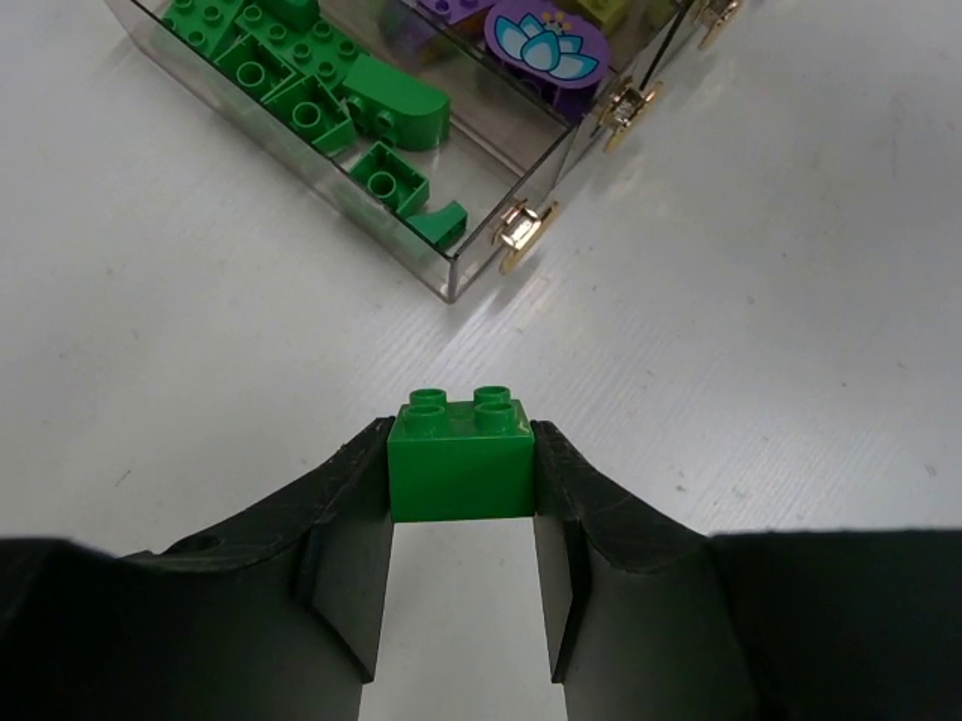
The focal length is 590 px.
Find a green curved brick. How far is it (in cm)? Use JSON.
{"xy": [396, 108], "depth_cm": 27.1}
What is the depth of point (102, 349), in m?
0.274
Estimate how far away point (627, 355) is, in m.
0.295
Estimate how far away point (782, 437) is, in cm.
29.4
